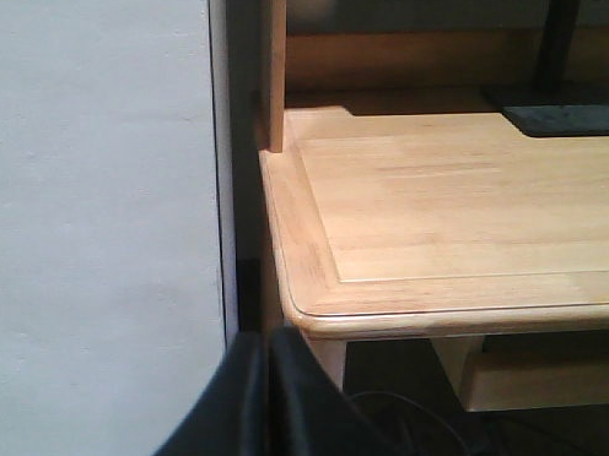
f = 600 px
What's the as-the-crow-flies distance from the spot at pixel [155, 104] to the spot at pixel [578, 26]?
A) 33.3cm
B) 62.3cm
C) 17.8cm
B
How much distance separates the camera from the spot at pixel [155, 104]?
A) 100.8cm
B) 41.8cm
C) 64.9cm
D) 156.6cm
C
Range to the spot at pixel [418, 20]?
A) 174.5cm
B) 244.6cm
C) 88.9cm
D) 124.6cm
C
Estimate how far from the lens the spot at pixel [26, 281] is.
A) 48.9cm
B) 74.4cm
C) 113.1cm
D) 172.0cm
B
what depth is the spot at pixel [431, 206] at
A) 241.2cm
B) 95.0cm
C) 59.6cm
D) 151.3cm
C
